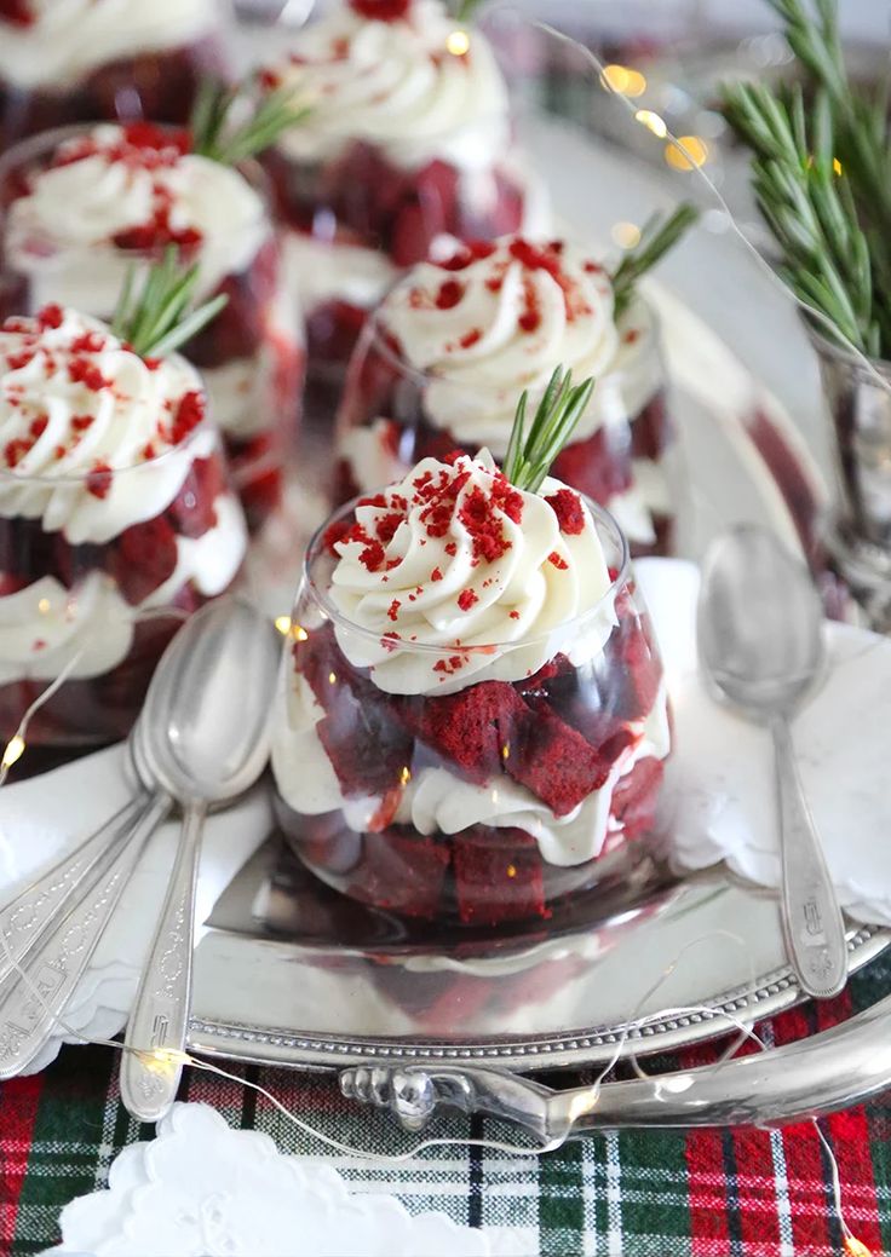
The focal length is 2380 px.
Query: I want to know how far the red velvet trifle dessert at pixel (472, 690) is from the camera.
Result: Around 494mm.
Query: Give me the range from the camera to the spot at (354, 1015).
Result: Around 513mm.
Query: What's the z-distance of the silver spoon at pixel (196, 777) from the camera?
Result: Around 554mm.
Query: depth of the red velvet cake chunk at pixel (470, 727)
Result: Around 493mm.
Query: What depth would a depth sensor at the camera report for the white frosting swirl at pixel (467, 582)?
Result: Around 503mm.
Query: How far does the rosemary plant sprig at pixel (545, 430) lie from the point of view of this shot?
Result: Around 526mm.
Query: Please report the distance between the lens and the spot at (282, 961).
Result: Around 527mm.
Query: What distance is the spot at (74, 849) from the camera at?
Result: Around 538mm.
